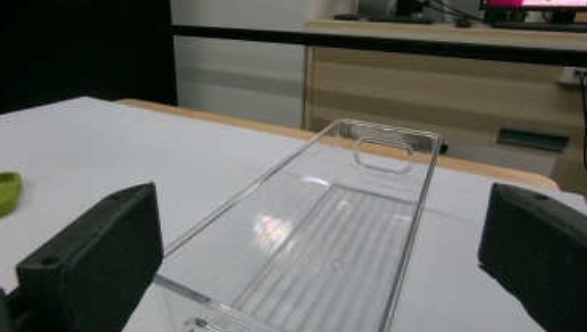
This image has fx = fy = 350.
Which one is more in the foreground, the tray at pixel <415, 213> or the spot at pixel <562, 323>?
Pretty sure it's the spot at pixel <562, 323>.
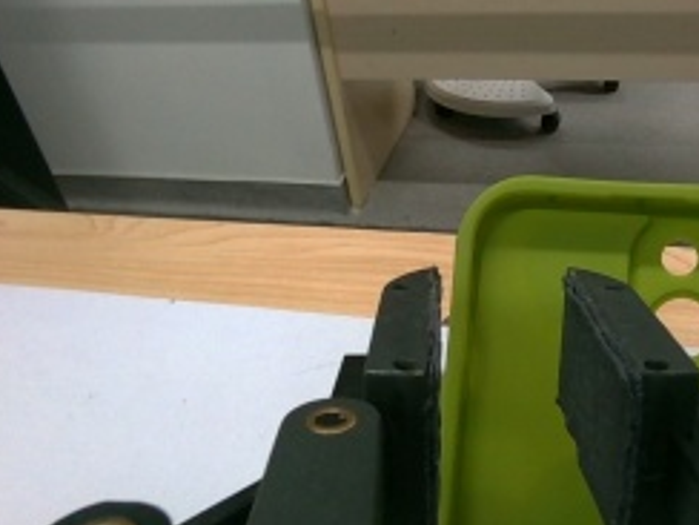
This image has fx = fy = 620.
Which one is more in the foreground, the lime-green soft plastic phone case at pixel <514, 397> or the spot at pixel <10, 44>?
Pretty sure it's the lime-green soft plastic phone case at pixel <514, 397>.
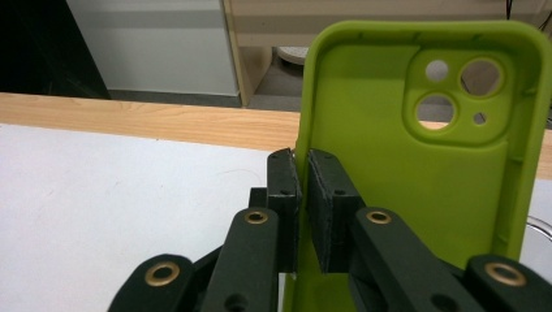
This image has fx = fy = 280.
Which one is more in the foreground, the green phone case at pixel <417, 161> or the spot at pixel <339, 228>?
Pretty sure it's the spot at pixel <339, 228>.
